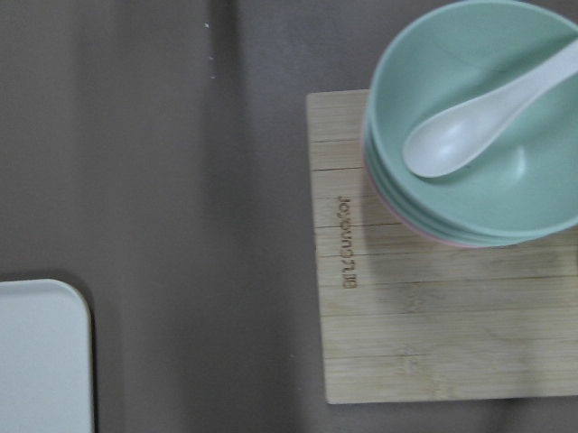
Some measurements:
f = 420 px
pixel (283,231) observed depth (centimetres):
33
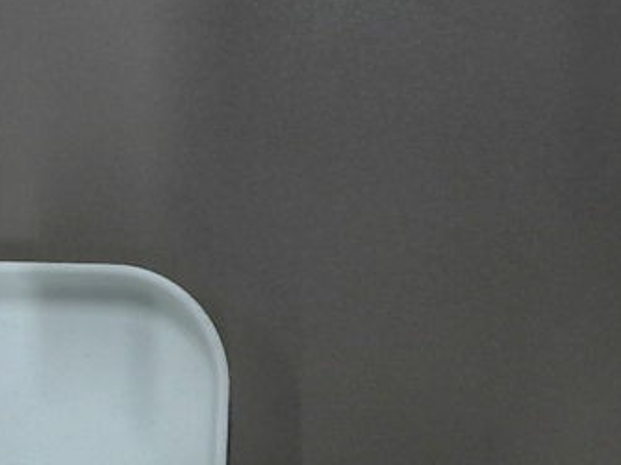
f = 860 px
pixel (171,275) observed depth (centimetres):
26
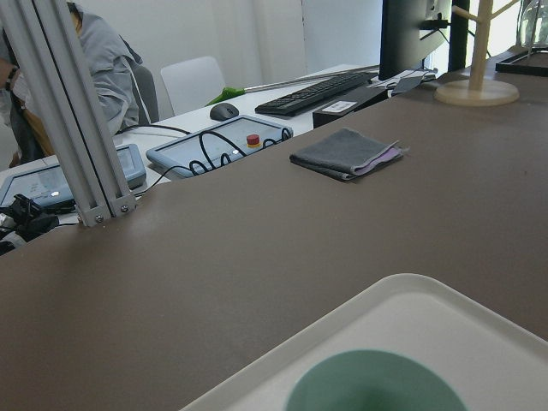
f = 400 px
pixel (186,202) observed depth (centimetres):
53
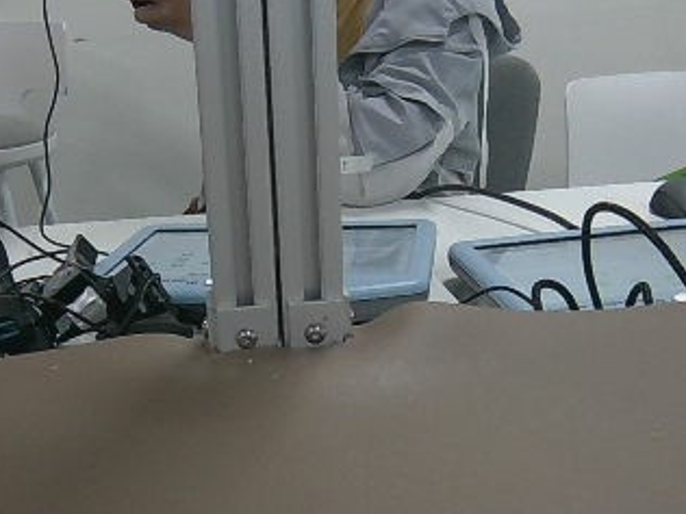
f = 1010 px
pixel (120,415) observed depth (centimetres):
42
